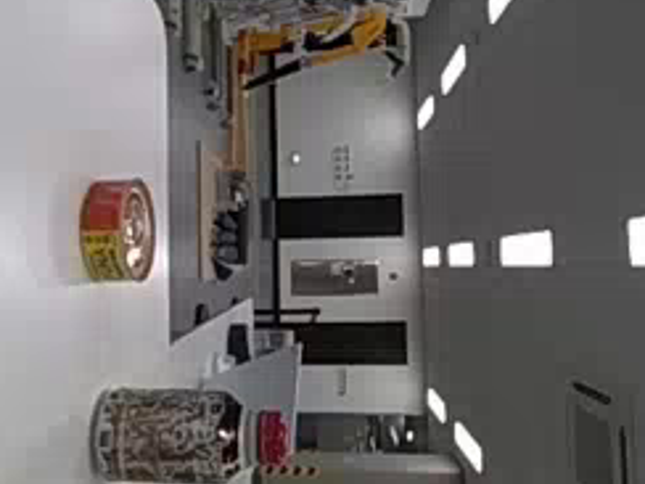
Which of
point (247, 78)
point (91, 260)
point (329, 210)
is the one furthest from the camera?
point (329, 210)

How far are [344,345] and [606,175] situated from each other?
7536mm

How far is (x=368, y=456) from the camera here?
8.424 meters

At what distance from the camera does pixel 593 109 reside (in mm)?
4044

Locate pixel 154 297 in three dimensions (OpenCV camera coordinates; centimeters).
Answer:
(-17.0, 5.6, 56.3)

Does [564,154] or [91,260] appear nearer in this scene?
[91,260]

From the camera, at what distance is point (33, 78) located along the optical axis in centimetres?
32.1

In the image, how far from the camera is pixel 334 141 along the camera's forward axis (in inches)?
423.82

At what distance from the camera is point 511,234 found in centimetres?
584.4

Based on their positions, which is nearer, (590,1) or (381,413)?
(590,1)

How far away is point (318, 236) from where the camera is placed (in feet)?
35.590

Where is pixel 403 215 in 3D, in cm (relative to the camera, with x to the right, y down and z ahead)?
(143.3, -49.2, 1078.3)

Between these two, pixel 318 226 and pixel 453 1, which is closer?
pixel 453 1

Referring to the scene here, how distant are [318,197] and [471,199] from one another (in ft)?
12.910

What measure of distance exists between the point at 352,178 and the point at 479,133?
403.5 centimetres

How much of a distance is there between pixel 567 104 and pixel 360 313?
22.713 feet

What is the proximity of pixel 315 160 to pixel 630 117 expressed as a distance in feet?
24.593

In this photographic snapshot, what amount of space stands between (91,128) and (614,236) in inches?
154.27

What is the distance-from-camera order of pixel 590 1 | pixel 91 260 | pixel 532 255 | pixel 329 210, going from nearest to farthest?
pixel 91 260 → pixel 590 1 → pixel 532 255 → pixel 329 210

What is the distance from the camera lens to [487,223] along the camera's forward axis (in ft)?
21.833

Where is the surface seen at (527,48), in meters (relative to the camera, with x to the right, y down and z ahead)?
(1.805, -1.733, 5.339)

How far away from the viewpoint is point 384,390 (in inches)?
428.53

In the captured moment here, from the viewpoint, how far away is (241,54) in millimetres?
6190
